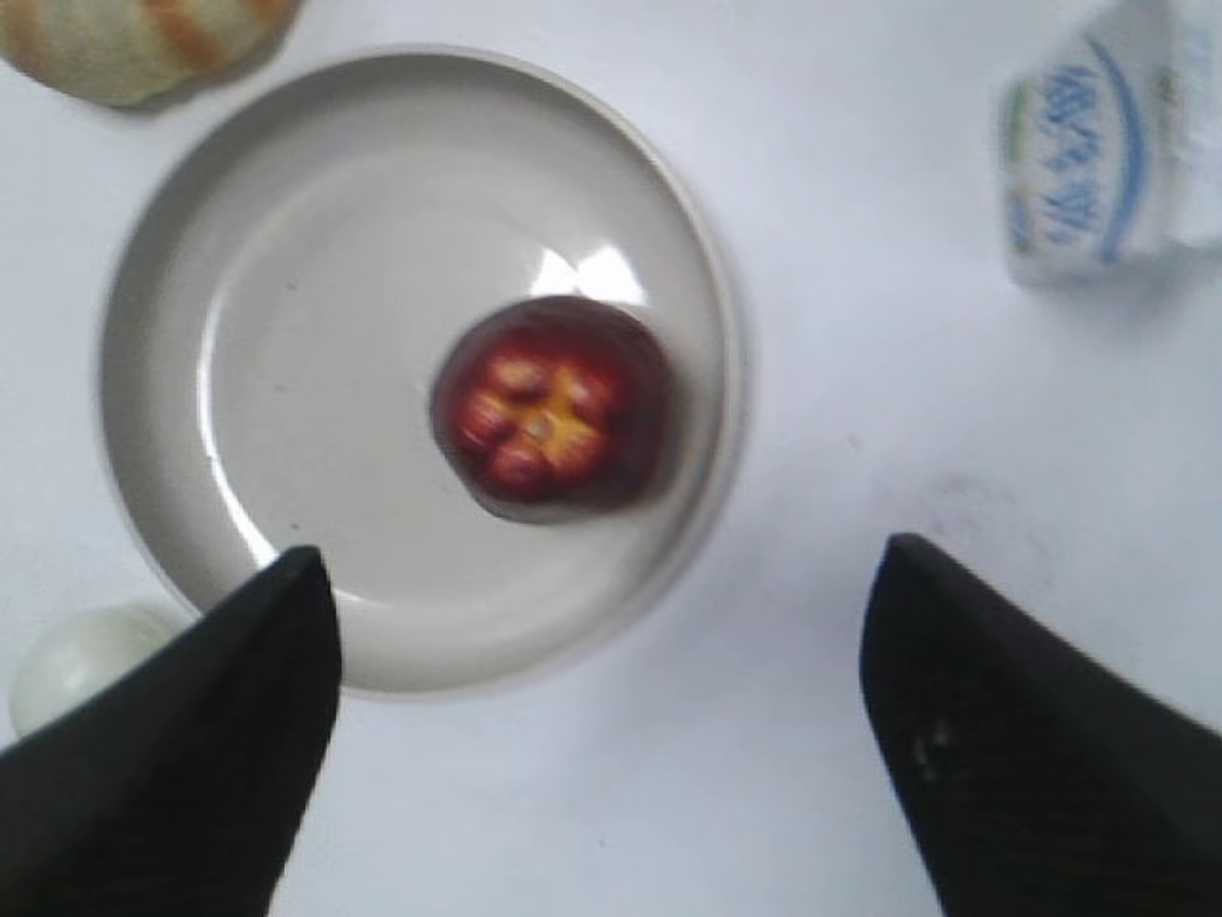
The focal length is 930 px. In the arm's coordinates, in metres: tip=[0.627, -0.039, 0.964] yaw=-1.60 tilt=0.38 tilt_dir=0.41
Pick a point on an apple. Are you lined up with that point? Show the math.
Apple: at (548, 405)
Spot straight below the gripper: (687, 462)
Offset right in the image ≈ -0.036 m
Offset up in the image ≈ 0.019 m
Image right, in the arm's axes = (cos(yaw), sin(yaw)) = (cos(-1.60), sin(-1.60)) = (-0.029, -1.000)
Image up, in the arm's axes = (-sin(yaw), cos(yaw)) = (1.000, -0.029)
Move = offset right * image right + offset up * image up = -0.036 * (-0.029, -1.000) + 0.019 * (1.000, -0.029) = (0.020, 0.035) m
Target = tip + move = (0.627, -0.039) + (0.020, 0.035) = (0.647, -0.004) m
Distance to move = sqrt(0.020^2 + 0.035^2) = 0.040 m
Lined up (within 0.02 m)? 0.040 >= 0.02, so no
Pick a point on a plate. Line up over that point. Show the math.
Plate: at (249, 383)
Spot straight below the gripper: (687, 462)
Offset right in the image ≈ -0.149 m
Offset up in the image ≈ 0.024 m
Image right, in the arm's axes = (cos(yaw), sin(yaw)) = (cos(-1.60), sin(-1.60)) = (-0.029, -1.000)
Image up, in the arm's axes = (-sin(yaw), cos(yaw)) = (1.000, -0.029)
Move = offset right * image right + offset up * image up = -0.149 * (-0.029, -1.000) + 0.024 * (1.000, -0.029) = (0.028, 0.148) m
Target = tip + move = (0.627, -0.039) + (0.028, 0.148) = (0.655, 0.109) m
Distance to move = sqrt(0.028^2 + 0.148^2) = 0.151 m
Already lined up (within 0.02 m)? 0.151 >= 0.02, so no
